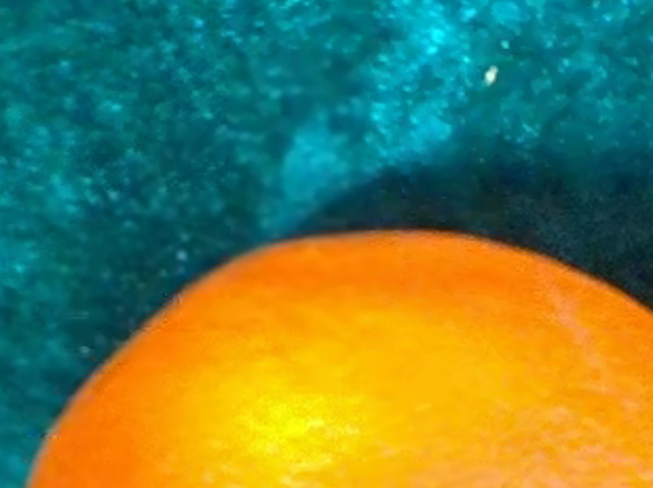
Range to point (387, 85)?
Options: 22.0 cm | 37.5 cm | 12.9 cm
12.9 cm
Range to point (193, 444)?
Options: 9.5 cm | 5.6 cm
9.5 cm
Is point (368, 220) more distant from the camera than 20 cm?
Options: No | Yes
No
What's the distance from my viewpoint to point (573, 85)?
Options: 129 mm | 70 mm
129 mm
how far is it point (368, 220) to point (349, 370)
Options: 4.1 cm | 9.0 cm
4.1 cm
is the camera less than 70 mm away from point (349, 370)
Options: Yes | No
No
